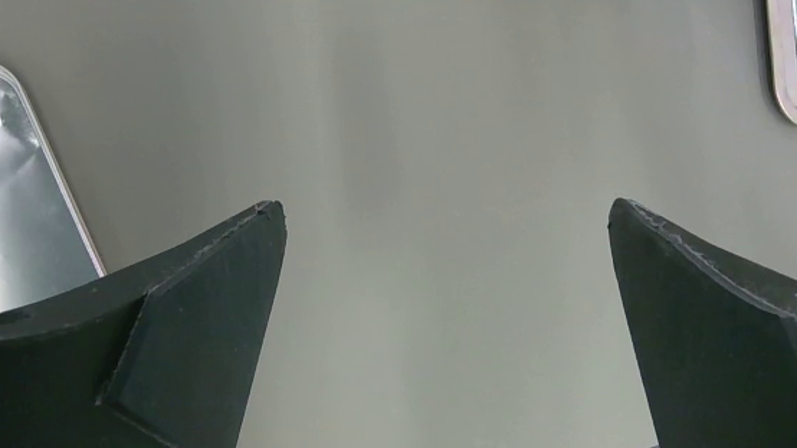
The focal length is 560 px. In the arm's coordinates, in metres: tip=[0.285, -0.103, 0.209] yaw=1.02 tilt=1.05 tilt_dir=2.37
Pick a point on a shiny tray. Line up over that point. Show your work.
Shiny tray: pixel (36, 252)
Spot straight below the gripper: (331, 217)
Offset right in the image: about -0.144 m
Offset up in the image: about -0.018 m
Image right, in the arm's axes = (cos(yaw), sin(yaw)) = (cos(1.02), sin(1.02)) = (0.523, 0.852)
Image up, in the arm's axes = (-sin(yaw), cos(yaw)) = (-0.852, 0.523)
Move = offset right * image right + offset up * image up = -0.144 * (0.523, 0.852) + (-0.018) * (-0.852, 0.523) = (-0.060, -0.132) m
Goal = tip + move = (0.285, -0.103) + (-0.060, -0.132) = (0.225, -0.235) m
Distance to move = sqrt((-0.060)^2 + (-0.132)^2) = 0.145 m
Lined up already (within 0.02 m)? 0.145 >= 0.02, so no
